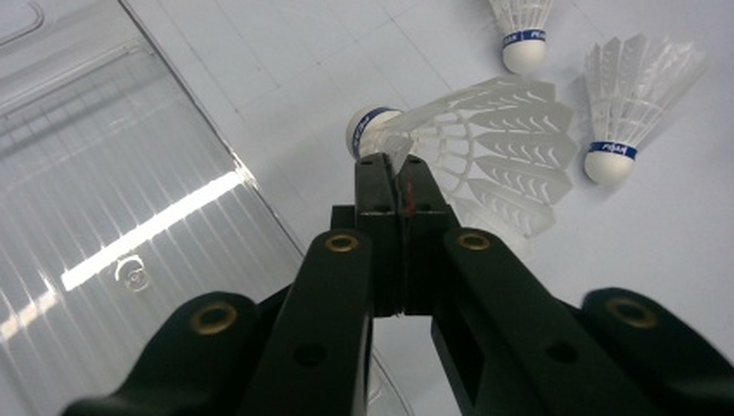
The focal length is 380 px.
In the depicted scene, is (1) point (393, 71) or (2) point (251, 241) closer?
(2) point (251, 241)

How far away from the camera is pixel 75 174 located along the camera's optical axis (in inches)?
8.27

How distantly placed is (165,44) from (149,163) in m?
0.078

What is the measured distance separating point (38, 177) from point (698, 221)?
39.9cm

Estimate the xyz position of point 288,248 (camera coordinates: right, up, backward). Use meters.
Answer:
(-0.045, -0.023, -0.212)

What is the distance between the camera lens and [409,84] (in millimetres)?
242

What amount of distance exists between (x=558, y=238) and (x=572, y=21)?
0.158 meters

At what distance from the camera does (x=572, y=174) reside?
23.9 centimetres

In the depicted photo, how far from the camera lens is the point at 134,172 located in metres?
0.213

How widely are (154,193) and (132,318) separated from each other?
68mm

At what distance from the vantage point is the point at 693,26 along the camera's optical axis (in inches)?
10.76

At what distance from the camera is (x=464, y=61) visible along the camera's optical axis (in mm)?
250

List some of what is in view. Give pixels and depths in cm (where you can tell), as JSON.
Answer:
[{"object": "tray", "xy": [130, 174], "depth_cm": 21.3}, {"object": "feather skirt", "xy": [483, 148]}]

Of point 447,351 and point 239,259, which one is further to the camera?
point 239,259

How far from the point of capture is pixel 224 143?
222 millimetres

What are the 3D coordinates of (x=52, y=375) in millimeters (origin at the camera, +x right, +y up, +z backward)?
(-158, -84, -188)

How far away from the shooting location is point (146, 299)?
19.9 cm

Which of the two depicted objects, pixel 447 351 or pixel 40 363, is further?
pixel 40 363
